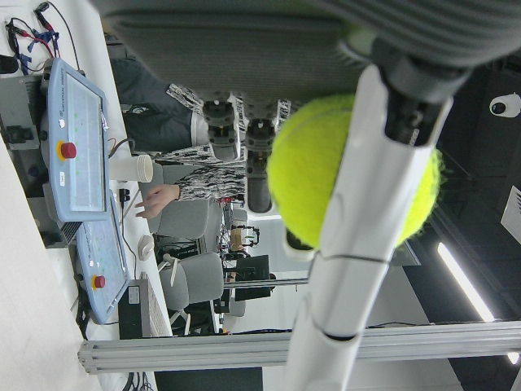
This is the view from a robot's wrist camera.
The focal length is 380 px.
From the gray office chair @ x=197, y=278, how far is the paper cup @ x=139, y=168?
65.3 inches
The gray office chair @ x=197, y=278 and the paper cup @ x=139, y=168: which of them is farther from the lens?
the gray office chair
